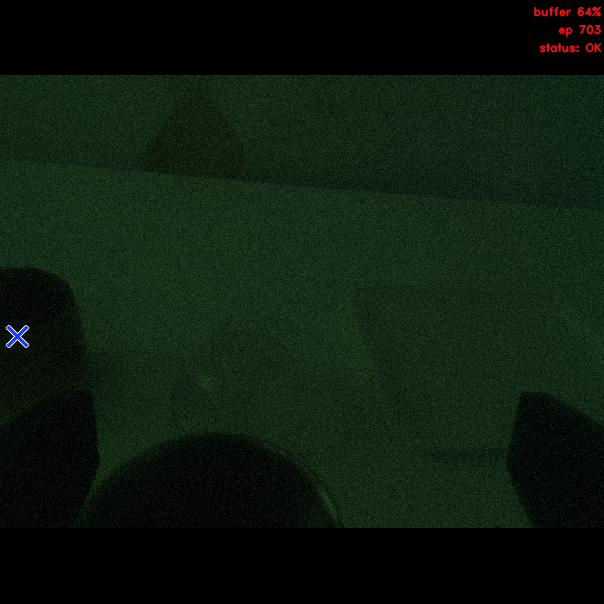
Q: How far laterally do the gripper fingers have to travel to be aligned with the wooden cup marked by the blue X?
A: Left 15.5 centimeters
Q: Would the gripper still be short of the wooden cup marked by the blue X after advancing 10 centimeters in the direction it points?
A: Yes
